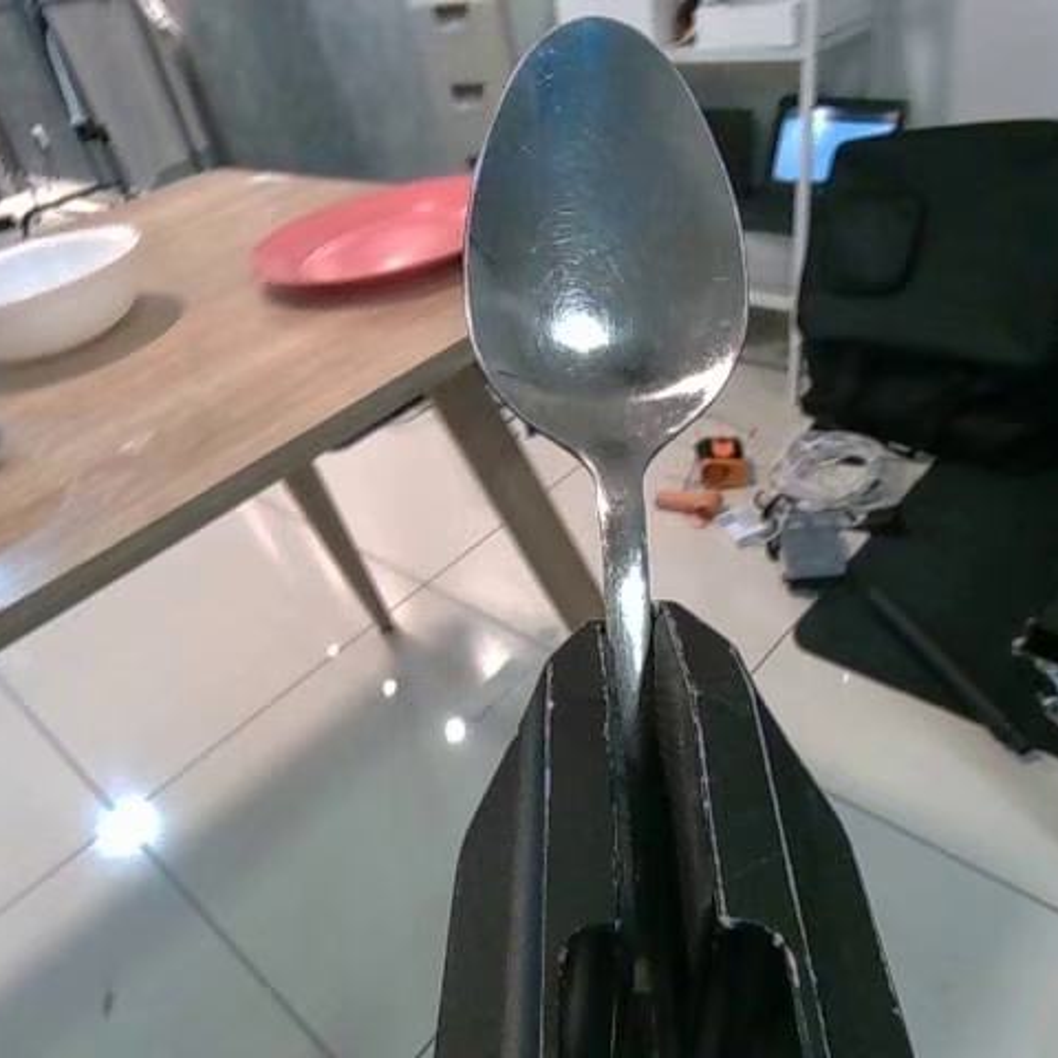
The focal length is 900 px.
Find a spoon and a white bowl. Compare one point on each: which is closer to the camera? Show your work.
Spoon: at (605, 247), depth ≈ 12.8 cm
White bowl: at (31, 298), depth ≈ 51.9 cm
Compare the depths: 12.8 < 51.9
Closer: spoon
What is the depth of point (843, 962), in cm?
6.4
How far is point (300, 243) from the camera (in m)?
0.629
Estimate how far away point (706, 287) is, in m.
0.130
